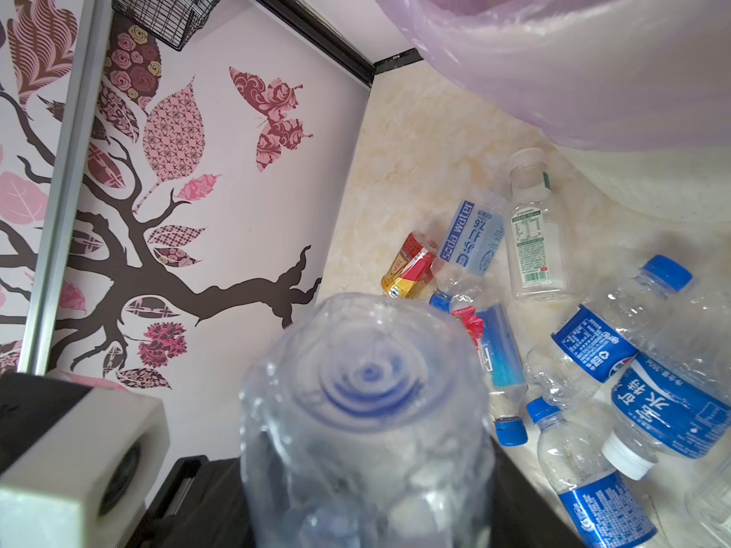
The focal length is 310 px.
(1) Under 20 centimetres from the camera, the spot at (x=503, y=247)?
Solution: Nope
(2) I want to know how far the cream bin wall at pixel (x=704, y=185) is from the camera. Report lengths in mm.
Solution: ~188 millimetres
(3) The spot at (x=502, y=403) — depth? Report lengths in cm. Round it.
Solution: ~35 centimetres
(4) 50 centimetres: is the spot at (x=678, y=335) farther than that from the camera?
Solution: Nope
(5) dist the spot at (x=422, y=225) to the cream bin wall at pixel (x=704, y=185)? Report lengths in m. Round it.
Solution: ~0.34 metres
